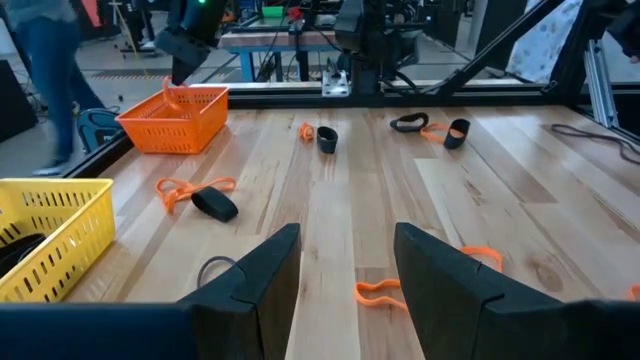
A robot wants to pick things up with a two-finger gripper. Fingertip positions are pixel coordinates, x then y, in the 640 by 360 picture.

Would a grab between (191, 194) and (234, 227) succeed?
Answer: No

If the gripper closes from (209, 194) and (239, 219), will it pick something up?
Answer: Yes

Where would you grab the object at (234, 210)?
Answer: [[192, 216], [241, 202]]

